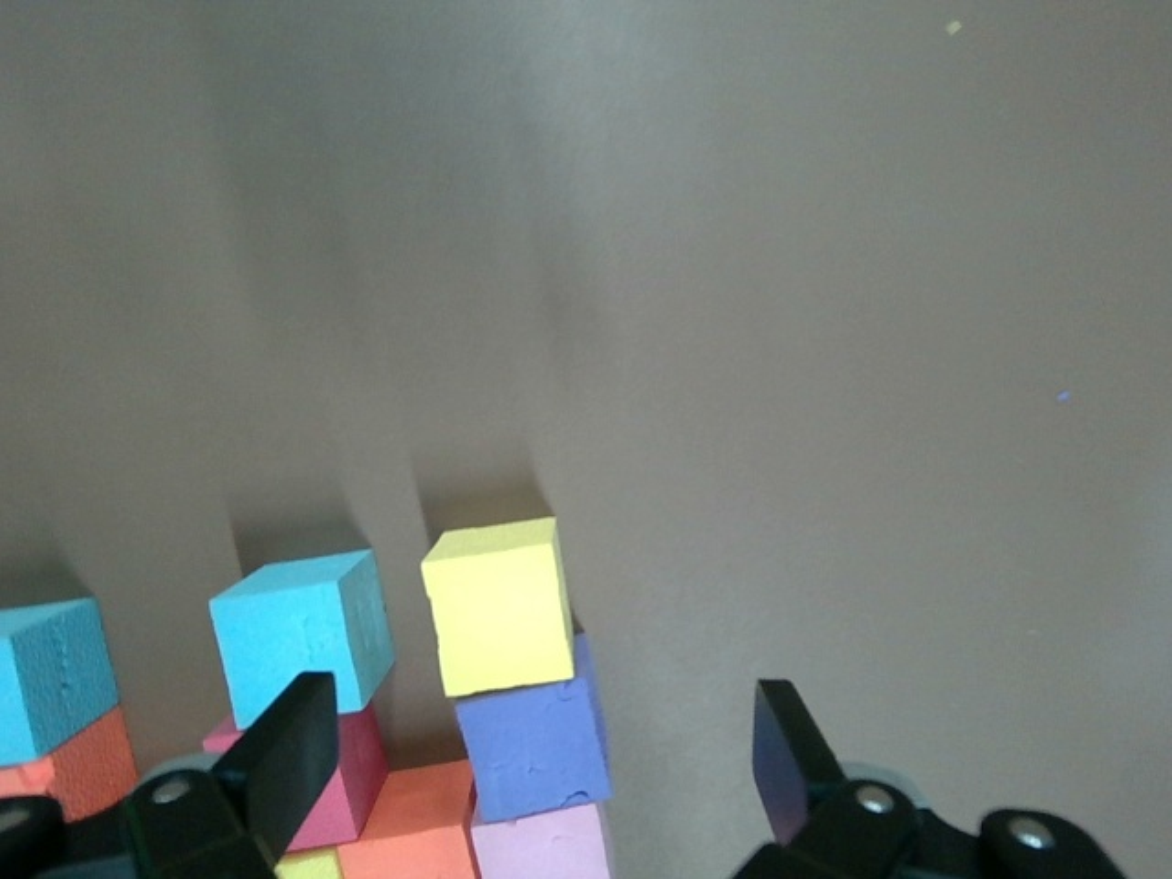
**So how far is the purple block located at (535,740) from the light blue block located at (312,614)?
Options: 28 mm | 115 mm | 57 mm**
115 mm

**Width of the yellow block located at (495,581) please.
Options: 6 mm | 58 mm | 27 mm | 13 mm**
58 mm

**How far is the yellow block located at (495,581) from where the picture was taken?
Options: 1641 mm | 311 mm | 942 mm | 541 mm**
311 mm

